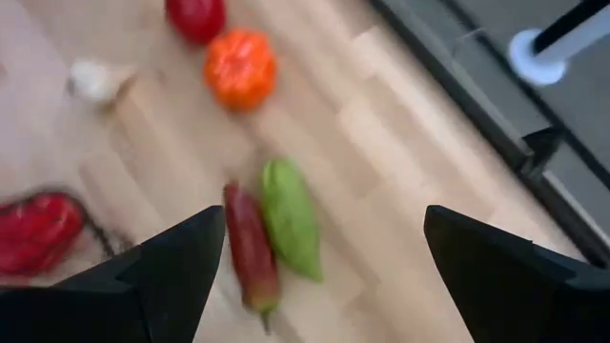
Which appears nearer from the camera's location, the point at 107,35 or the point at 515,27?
the point at 107,35

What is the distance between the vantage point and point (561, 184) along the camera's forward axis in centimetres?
36.5

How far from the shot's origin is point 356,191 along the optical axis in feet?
1.147

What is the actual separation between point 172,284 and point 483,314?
0.078 m

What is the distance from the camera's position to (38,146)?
1.044 feet

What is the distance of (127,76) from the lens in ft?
1.116

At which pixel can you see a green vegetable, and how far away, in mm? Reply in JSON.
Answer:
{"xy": [291, 224], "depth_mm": 287}

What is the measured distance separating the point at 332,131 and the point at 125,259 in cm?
31.3

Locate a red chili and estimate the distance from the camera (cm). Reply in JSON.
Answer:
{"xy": [250, 250], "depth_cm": 28.8}

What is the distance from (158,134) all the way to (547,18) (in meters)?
2.079

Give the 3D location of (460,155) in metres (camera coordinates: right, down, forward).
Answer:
(0.194, -0.016, 0.377)

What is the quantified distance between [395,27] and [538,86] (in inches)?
59.94

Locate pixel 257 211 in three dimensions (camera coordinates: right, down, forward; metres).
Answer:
(-0.044, 0.041, 0.303)

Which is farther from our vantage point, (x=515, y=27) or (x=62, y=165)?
(x=515, y=27)

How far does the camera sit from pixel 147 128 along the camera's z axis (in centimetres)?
33.7

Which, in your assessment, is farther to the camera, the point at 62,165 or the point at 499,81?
the point at 499,81

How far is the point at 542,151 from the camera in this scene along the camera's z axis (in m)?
0.363

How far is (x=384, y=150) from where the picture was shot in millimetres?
367

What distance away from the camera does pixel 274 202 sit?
292 millimetres
